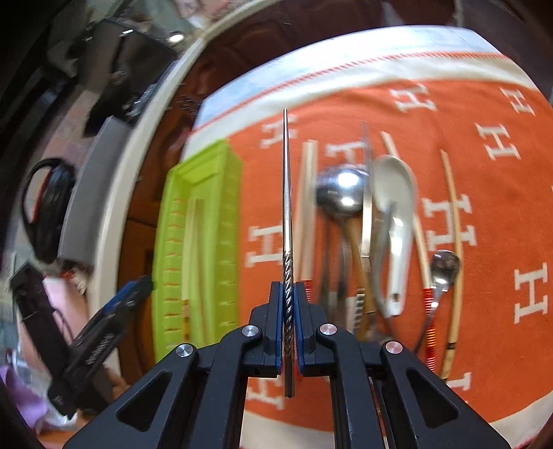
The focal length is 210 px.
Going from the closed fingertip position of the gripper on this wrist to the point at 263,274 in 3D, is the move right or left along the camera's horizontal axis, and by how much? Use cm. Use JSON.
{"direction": "left", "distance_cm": 2.3}

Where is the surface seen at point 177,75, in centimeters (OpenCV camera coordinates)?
(-32.8, -49.0, 43.8)

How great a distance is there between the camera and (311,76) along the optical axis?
248 mm

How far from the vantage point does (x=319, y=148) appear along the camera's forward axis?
20.9 centimetres

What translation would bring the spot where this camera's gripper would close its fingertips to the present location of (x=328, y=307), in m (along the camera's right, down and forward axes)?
(0.033, 0.020, 0.033)

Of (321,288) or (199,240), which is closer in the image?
(321,288)

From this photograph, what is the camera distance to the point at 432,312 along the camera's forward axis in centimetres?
12.4

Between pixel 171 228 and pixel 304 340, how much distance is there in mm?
255

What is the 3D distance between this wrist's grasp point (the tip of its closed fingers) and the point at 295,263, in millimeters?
62

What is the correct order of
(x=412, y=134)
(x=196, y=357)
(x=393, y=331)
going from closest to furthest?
(x=196, y=357) < (x=393, y=331) < (x=412, y=134)

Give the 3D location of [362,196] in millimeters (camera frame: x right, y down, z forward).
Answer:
(63, -34, 165)

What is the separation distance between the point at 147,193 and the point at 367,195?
445 millimetres

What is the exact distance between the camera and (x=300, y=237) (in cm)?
19.4

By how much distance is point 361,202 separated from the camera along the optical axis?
16.4 cm

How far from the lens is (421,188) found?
14.9cm

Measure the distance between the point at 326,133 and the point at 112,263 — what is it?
0.403m

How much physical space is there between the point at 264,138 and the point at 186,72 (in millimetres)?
554

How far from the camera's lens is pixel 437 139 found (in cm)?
14.7

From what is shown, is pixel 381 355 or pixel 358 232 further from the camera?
pixel 358 232

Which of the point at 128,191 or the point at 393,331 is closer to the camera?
the point at 393,331

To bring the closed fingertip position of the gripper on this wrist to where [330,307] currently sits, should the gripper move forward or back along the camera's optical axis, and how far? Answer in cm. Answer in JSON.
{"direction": "forward", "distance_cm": 3.2}

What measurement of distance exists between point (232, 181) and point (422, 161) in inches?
7.83

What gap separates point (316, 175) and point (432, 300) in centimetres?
15.4

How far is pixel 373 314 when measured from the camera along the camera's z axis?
14.3cm

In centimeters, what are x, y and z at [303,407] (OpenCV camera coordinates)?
(1.7, 15.7, 14.9)

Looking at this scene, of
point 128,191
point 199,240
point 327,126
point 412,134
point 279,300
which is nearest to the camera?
point 279,300

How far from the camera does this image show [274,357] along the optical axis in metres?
0.068
